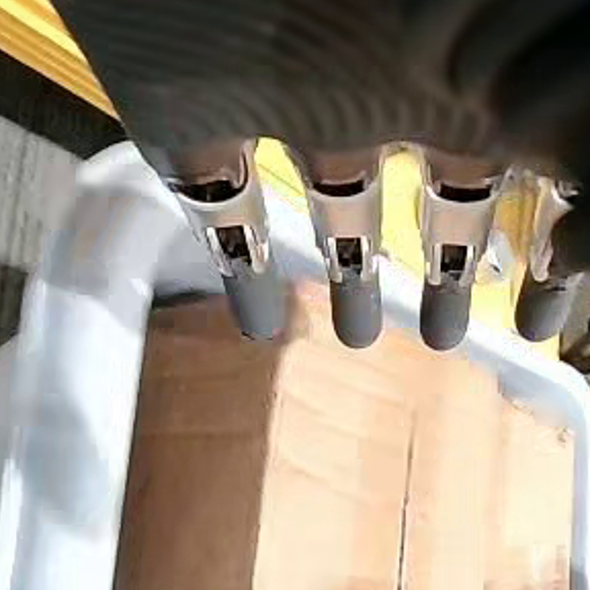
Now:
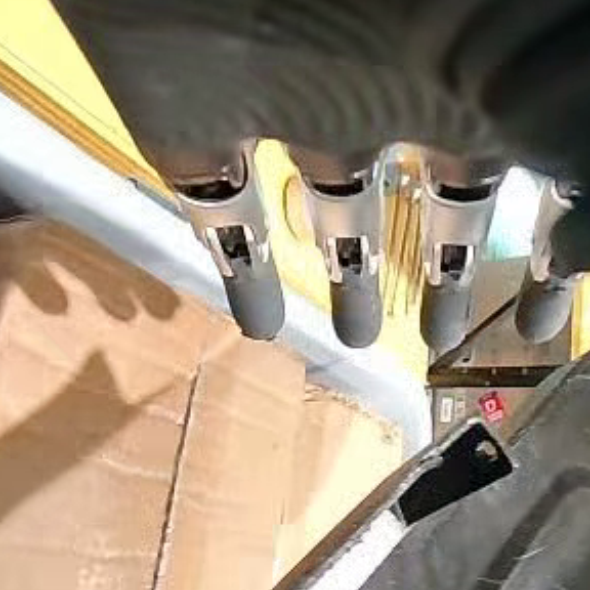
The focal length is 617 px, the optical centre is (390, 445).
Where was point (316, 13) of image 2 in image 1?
on the gripper
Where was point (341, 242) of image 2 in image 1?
on the gripper
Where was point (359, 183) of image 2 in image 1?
on the gripper
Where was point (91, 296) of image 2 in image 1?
[335, 343]
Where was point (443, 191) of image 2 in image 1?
on the gripper
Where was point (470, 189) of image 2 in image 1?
on the gripper
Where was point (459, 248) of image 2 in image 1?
on the gripper
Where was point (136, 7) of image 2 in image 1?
on the gripper
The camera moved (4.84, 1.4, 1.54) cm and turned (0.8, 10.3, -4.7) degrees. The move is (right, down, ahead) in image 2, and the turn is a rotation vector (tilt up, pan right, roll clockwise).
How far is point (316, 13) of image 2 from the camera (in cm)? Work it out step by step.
Same point in image 1: it moves with the camera, so can't triangulate
Depth by eye ≈ 6.0 cm
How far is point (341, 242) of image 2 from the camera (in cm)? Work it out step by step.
Same point in image 1: it moves with the camera, so can't triangulate
Depth by eye ≈ 14.4 cm
